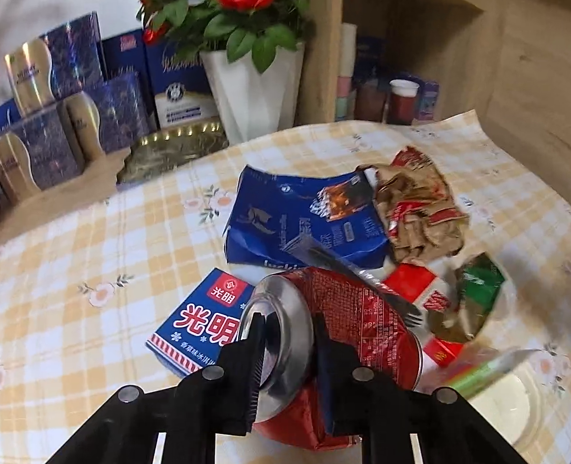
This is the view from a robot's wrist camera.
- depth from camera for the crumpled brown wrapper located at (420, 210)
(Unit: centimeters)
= 19.9
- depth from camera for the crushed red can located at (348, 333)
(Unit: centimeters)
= 13.0
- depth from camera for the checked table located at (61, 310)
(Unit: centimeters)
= 20.8
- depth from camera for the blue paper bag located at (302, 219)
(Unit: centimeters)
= 28.2
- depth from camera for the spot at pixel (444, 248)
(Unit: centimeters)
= 21.4
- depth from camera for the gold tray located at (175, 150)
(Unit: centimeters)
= 49.8
